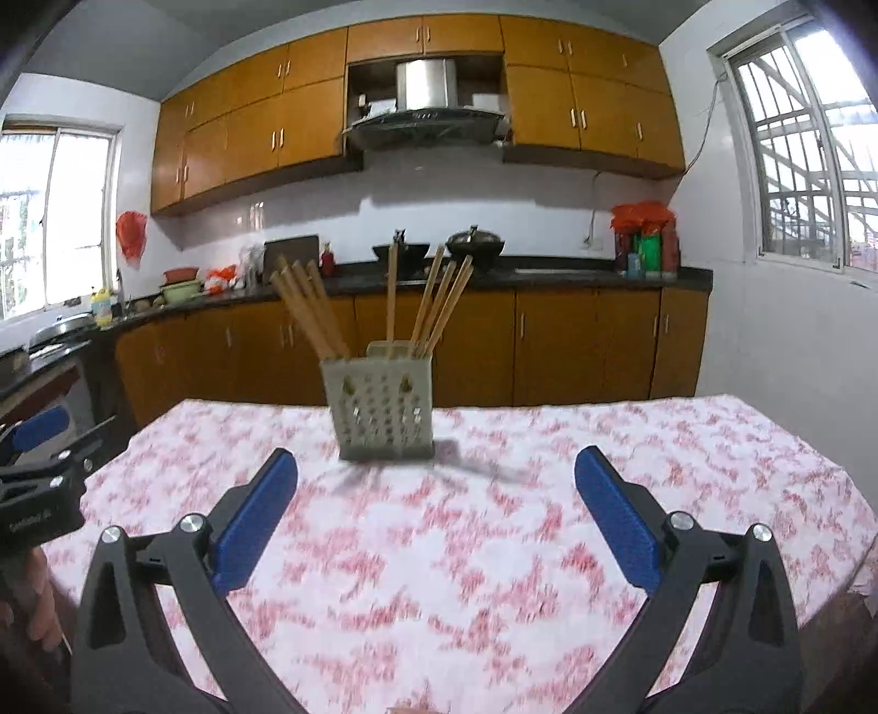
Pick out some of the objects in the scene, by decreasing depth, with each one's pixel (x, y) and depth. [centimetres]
1. wooden cabinet: [473, 363]; 159.1 cm
2. wooden cabinet: [559, 356]; 155.6 cm
3. wooden cabinet: [628, 320]; 147.8 cm
4. wooden cabinet: [681, 326]; 145.5 cm
5. wooden cabinet: [310, 116]; 142.9 cm
6. wooden cabinet: [544, 113]; 137.7 cm
7. wooden cabinet: [606, 123]; 135.4 cm
8. range hood: [428, 112]; 135.1 cm
9. wooden cabinet: [657, 127]; 131.1 cm
10. wooden chopstick: [455, 294]; 33.2 cm

